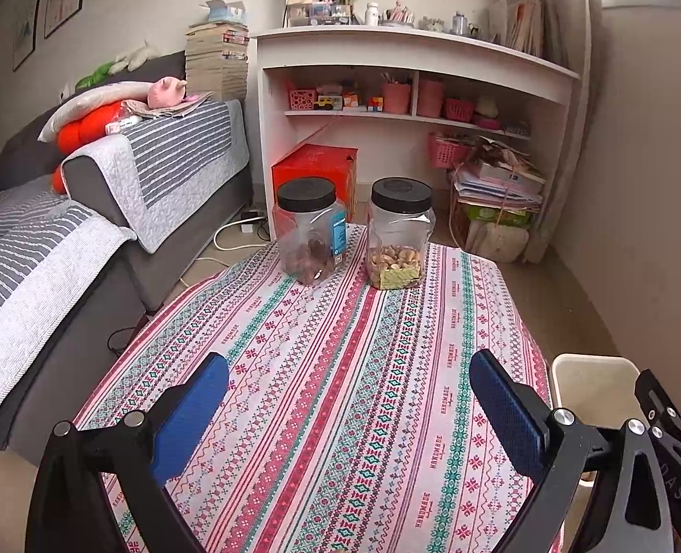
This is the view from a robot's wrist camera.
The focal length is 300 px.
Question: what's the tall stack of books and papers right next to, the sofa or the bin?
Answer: the sofa

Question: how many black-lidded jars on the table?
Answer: There are two black-lidded jars on the table.

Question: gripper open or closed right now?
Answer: open

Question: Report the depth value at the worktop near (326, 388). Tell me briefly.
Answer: 360 millimeters from the camera.

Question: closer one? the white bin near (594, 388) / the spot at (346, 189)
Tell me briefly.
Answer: The white bin near (594, 388) is closer.

